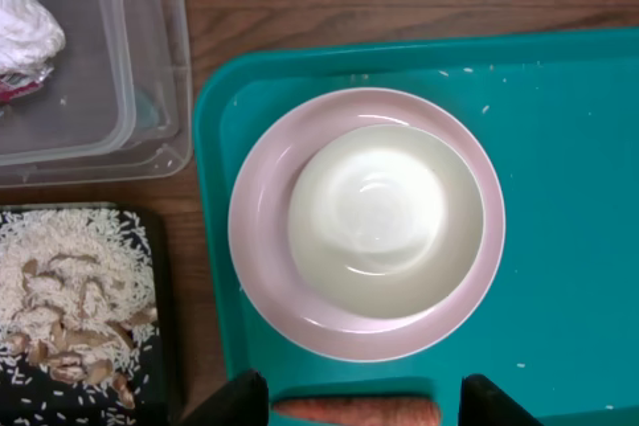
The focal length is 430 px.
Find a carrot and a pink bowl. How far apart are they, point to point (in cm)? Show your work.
Carrot: at (404, 416), depth ≈ 31.3 cm
Pink bowl: at (353, 338), depth ≈ 31.2 cm
Difference across the image ≈ 6.8 cm
Depth difference = 31.3 - 31.2 = 0.1 cm
Distance = sqrt(difference across the image^2 + depth difference^2) = sqrt(6.8^2 + 0.1^2) = 6.8 cm
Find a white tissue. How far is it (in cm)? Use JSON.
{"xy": [0, 33], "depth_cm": 24.5}
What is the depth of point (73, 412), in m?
0.32
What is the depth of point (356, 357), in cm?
30.7
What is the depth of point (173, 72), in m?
0.28
